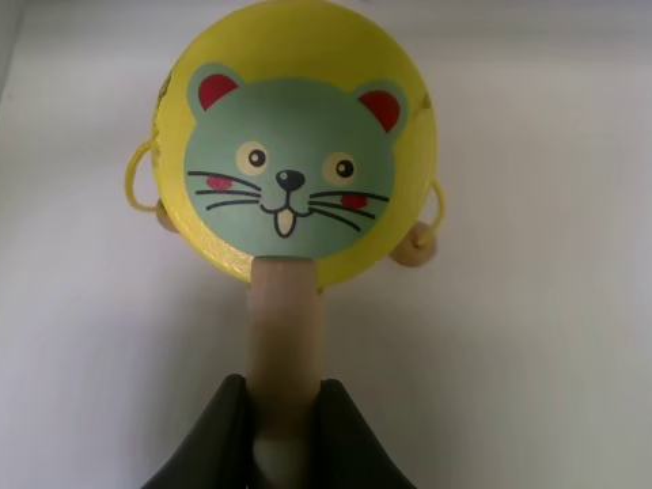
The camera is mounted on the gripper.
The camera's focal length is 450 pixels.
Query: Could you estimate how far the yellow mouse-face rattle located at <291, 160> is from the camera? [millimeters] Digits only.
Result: 73
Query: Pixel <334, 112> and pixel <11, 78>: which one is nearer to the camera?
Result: pixel <334, 112>
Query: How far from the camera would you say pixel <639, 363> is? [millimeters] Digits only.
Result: 120
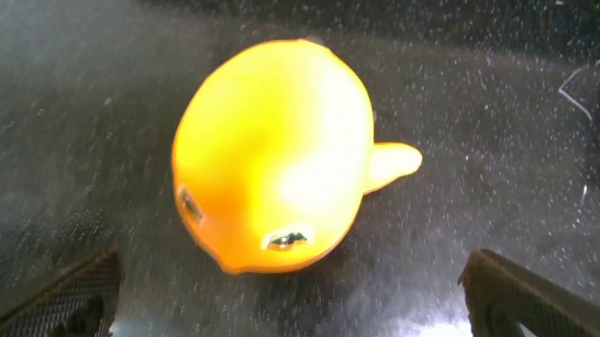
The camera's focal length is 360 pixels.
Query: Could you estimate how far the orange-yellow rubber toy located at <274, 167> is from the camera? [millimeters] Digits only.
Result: 86
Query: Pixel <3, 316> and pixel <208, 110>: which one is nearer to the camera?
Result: pixel <3, 316>
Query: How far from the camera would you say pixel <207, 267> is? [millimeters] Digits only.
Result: 214
